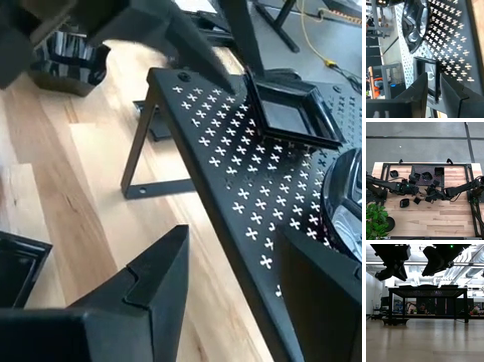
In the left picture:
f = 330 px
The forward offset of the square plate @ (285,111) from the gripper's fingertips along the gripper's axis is 147 mm.
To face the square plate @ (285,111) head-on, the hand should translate 49 mm right and 20 mm up.
